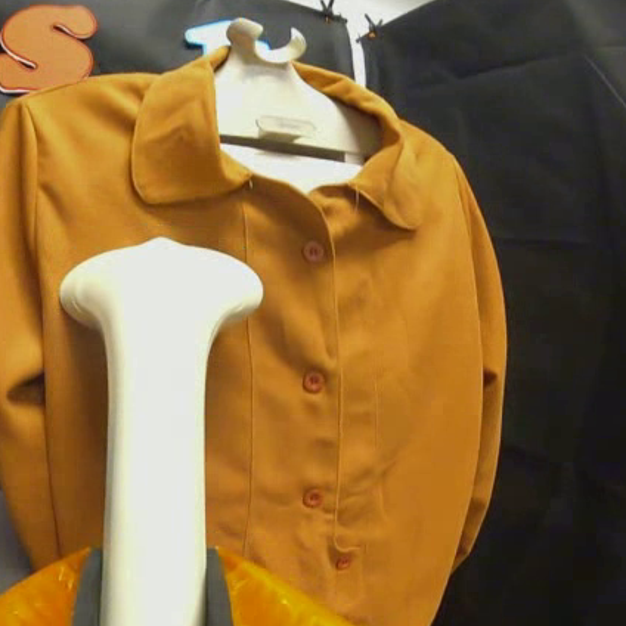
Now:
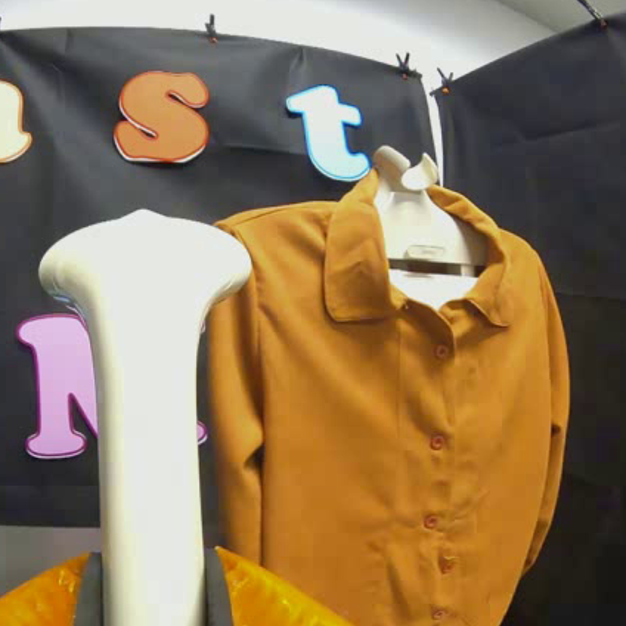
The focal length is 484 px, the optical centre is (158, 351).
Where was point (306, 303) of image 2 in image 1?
[106, 181]
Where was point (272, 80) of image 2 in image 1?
[173, 14]
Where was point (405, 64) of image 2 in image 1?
[328, 8]
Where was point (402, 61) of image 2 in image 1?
[325, 5]
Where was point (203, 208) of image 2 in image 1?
hidden
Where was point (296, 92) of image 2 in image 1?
[197, 25]
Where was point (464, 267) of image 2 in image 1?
[348, 155]
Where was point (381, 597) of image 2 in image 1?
hidden
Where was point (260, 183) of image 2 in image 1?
hidden
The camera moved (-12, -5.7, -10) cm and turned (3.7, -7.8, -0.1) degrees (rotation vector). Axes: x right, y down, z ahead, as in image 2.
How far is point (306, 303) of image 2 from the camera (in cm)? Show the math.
Match in image 1: (106, 181)
Lens distortion: too large to triangulate
Estimated depth ≈ 39.6 cm
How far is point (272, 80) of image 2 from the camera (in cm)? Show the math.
Match in image 1: (173, 14)
Lens distortion: too large to triangulate
Estimated depth ≈ 94.1 cm
